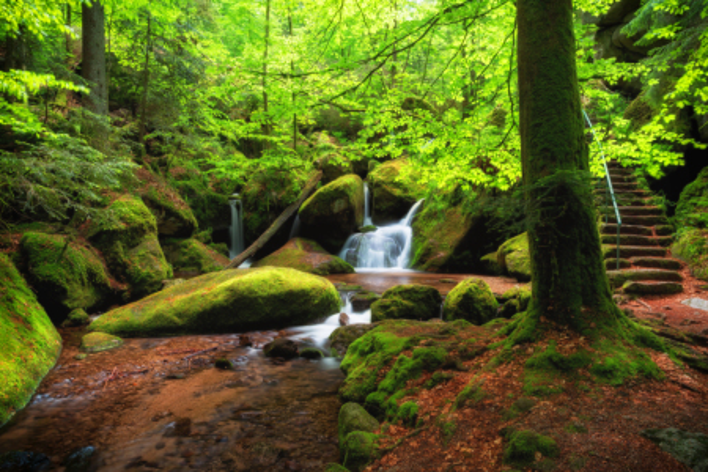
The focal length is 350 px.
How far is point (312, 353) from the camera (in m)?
5.62
